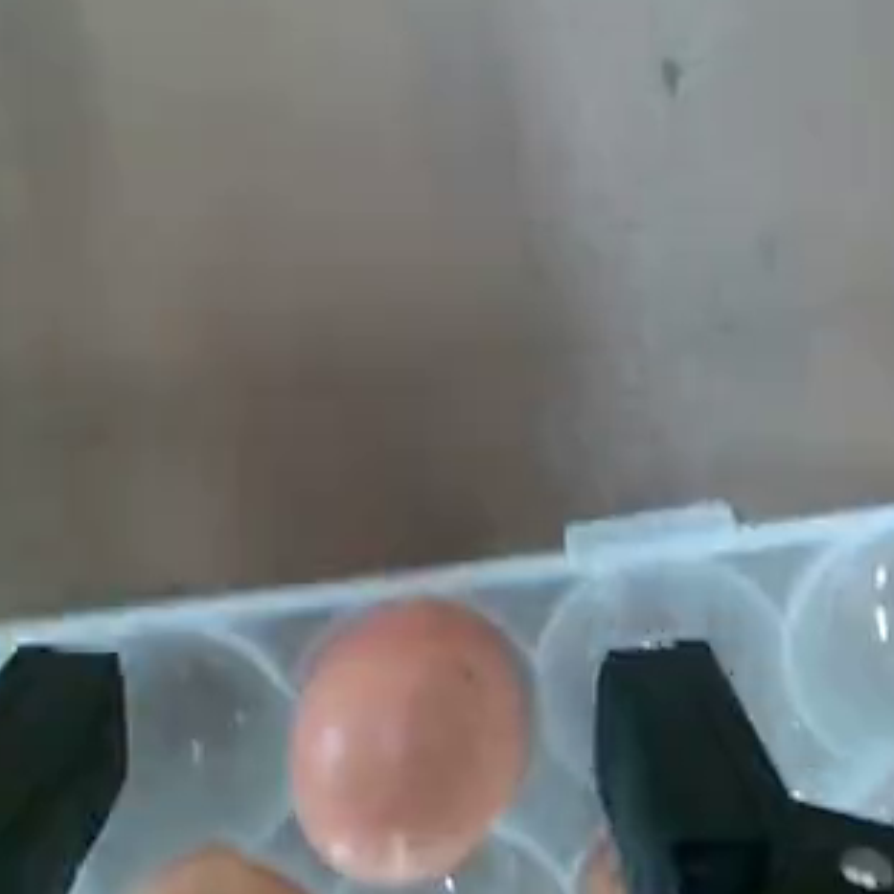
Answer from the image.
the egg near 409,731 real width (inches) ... 1.7
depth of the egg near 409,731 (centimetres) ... 19.3
